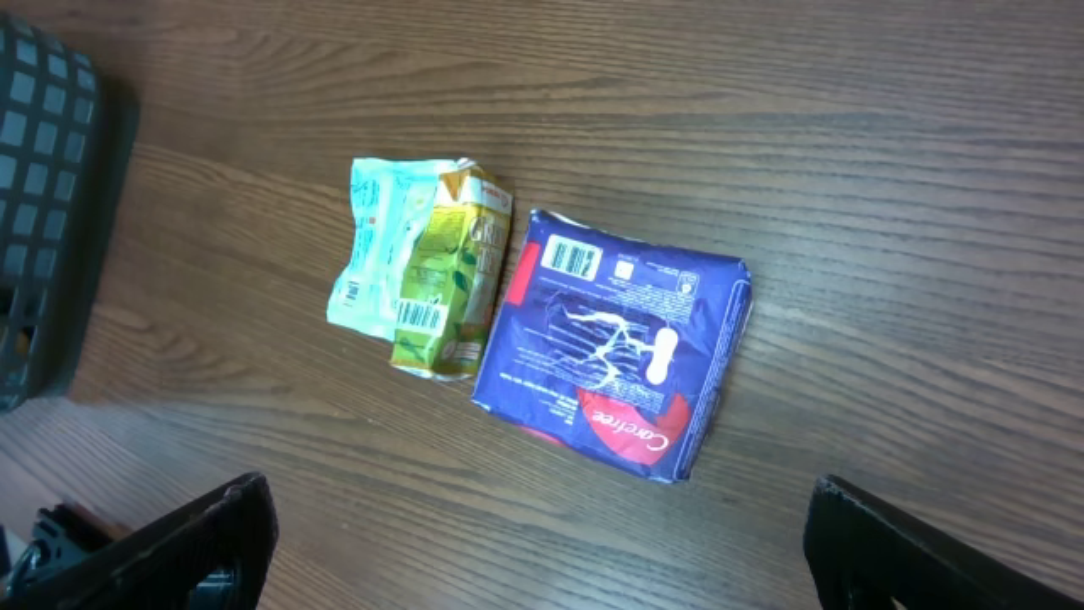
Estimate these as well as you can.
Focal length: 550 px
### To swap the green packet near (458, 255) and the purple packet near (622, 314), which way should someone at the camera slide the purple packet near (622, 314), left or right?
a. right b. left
b.

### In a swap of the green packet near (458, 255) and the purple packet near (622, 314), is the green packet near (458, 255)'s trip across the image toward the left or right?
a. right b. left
a.

